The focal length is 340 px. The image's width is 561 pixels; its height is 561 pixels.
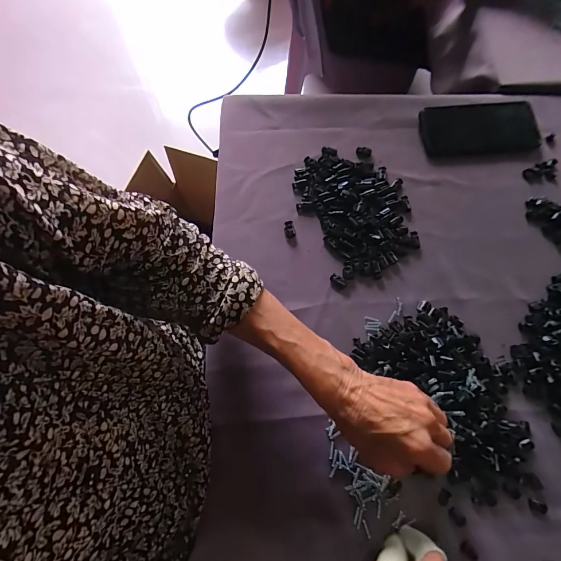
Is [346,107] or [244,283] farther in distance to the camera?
[346,107]

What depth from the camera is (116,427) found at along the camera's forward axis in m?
0.257

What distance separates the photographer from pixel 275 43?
4.845 feet

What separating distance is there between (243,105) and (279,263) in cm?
25.4

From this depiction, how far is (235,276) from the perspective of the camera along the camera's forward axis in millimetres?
292

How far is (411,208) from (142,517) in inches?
17.28

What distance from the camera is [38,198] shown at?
0.601 ft

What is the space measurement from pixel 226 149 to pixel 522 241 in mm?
405

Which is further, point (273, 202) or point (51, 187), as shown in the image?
point (273, 202)

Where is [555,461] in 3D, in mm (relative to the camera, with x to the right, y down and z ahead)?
(276, 182, 337)

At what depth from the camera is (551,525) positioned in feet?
1.047

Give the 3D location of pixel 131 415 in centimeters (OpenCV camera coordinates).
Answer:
(-12.0, 10.9, 27.0)

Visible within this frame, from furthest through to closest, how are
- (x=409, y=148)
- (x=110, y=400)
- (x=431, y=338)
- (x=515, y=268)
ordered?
(x=409, y=148) > (x=515, y=268) > (x=431, y=338) > (x=110, y=400)

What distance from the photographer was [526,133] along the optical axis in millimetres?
465

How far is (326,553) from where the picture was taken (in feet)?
1.024

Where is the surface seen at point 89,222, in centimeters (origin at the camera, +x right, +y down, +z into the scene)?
(-12.0, -3.6, 21.1)

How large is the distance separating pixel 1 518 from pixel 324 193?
40.7 cm

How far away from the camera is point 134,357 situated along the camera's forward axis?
9.68 inches

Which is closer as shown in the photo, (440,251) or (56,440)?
(56,440)

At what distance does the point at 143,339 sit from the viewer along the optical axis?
0.252 meters

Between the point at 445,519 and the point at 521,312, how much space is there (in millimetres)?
236

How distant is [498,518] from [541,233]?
329 mm

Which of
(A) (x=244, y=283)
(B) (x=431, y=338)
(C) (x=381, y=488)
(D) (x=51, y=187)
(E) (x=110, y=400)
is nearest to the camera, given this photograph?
(D) (x=51, y=187)
